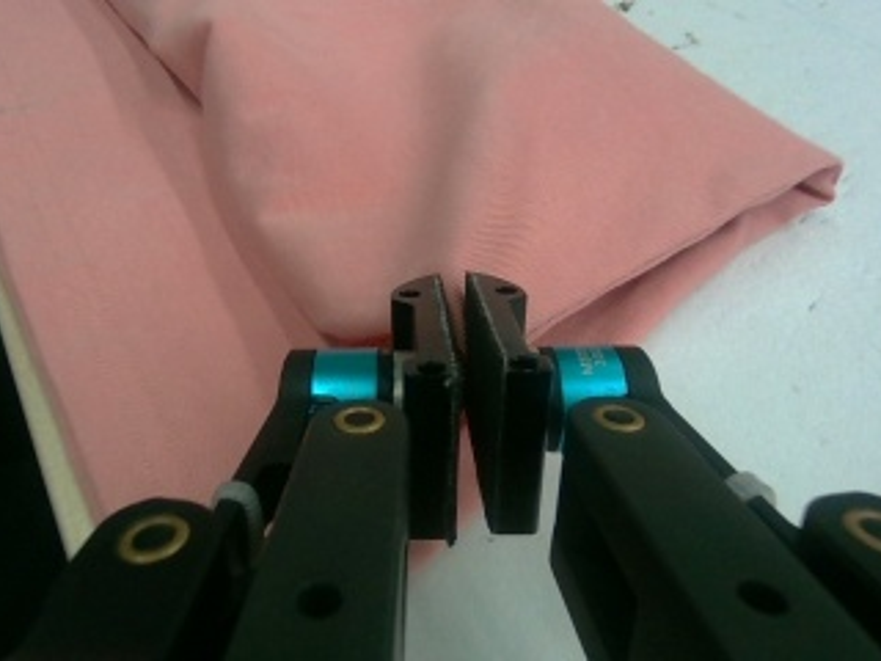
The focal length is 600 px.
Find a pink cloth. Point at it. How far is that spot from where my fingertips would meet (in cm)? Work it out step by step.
Where the fingertips would meet: pixel (440, 364), depth ≈ 11.2 cm
Pink cloth: pixel (238, 158), depth ≈ 16.6 cm
Ahead = object depth - fingertip depth = 16.6 - 11.2 = 5.4 cm
Right of the fingertips ≈ -5.2 cm
Down from the fingertips ≈ -5.4 cm
Distance = √(ahead² + right² + down²) = √(5.4² + (-5.2)² + (-5.4)²) = 9.2 cm
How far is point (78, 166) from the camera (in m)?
0.183
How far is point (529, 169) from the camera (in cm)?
15.5
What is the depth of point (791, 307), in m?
0.152
